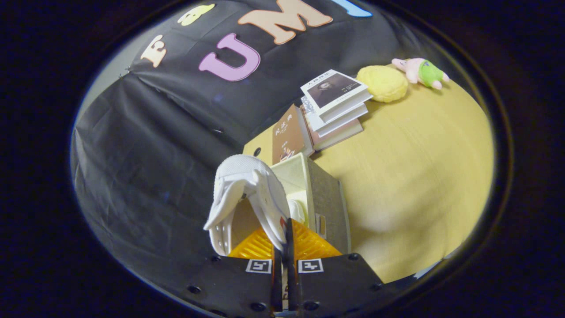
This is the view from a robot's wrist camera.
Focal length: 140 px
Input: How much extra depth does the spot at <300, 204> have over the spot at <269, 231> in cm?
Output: 25.2 centimetres
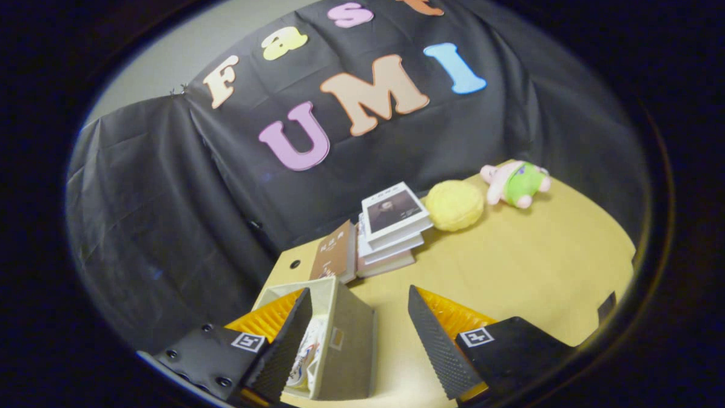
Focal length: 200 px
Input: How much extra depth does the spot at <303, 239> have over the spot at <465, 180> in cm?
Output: 26.7 centimetres
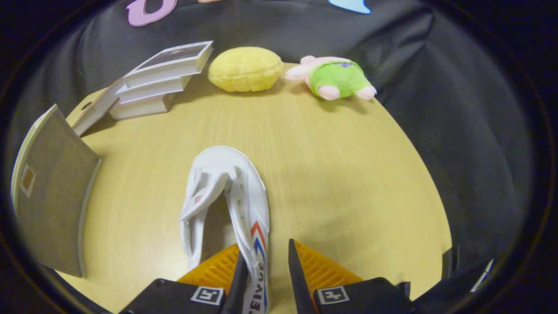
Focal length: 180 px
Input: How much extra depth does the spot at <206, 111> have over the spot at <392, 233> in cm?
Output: 13.3 centimetres
